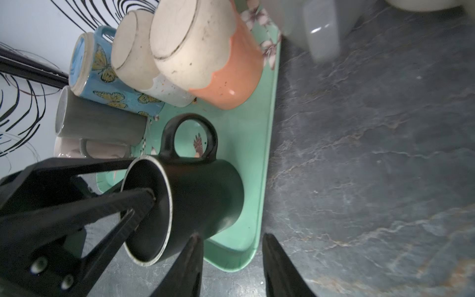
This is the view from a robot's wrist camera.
Would you say the mug at (205, 192) is left or right of the gripper? Tell me briefly. Answer: Going by the photo, left.
Distance the end effector must still advance to draw even with the mug at (205, 192)? Give it in centimeters. Tell me briefly. Answer: Around 4.9 centimetres forward.
